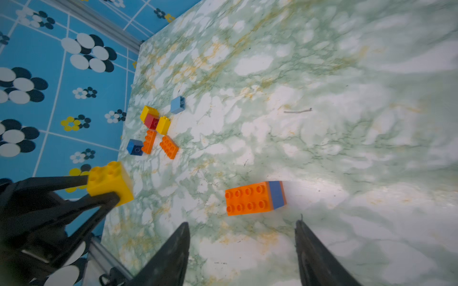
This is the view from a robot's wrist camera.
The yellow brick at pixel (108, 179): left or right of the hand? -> left
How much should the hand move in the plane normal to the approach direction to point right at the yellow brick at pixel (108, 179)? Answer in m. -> 0.155 m to the left and 0.032 m down
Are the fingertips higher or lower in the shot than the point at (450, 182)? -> lower
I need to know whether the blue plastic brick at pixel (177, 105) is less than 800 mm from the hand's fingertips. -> yes
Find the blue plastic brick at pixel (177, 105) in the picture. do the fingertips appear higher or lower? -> lower
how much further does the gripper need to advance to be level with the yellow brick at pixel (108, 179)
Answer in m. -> 0.082 m
